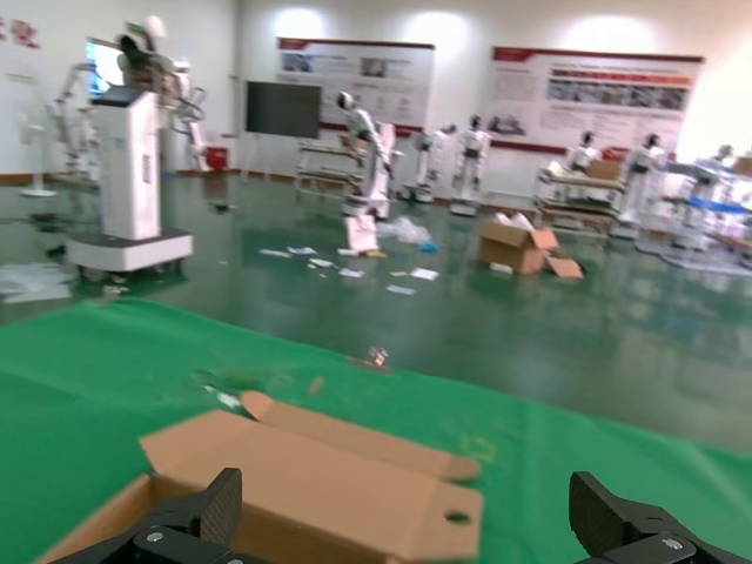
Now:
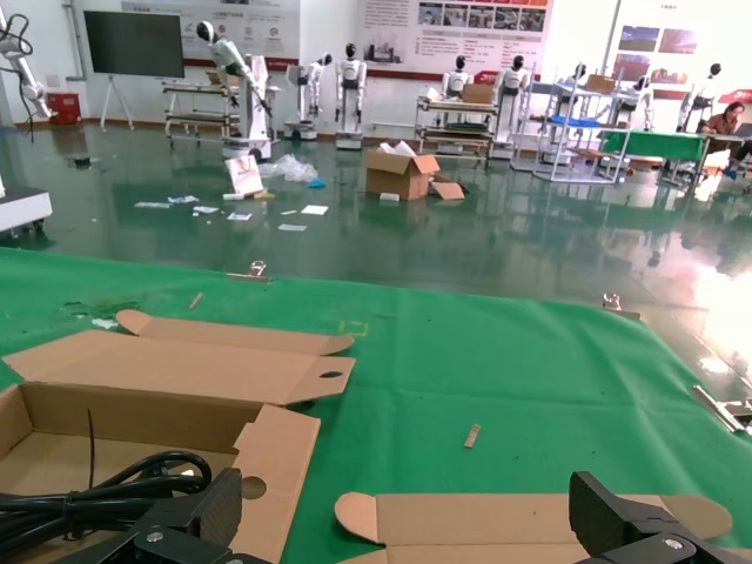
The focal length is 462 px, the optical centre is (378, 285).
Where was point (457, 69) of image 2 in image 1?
[583, 144]
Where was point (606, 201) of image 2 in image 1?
[750, 295]
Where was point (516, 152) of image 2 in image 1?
[643, 232]
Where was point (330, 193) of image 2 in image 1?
[440, 257]
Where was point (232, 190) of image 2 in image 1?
[346, 246]
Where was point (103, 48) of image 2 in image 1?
[255, 112]
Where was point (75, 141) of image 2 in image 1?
[219, 188]
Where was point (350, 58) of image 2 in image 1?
[474, 128]
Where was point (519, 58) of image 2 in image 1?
[654, 136]
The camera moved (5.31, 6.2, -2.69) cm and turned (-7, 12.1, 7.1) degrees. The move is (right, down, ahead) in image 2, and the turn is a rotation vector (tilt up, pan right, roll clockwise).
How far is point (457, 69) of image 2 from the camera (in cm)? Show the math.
Match in image 1: (583, 144)
Lens distortion: small
Without the rotation = (583, 144) rotated by (7, -12.1, -7.1) degrees = (460, 73)
Parallax in y = 73 - 69 = 4 px, too small to triangulate
Depth by eye ≈ 597.8 cm
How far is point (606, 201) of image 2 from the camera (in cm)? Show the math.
Match in image 1: (750, 295)
Lens distortion: small
Without the rotation = (750, 295) rotated by (7, -12.1, -7.1) degrees = (609, 206)
Parallax in y = 206 - 201 = 5 px, too small to triangulate
Depth by eye ≈ 451.2 cm
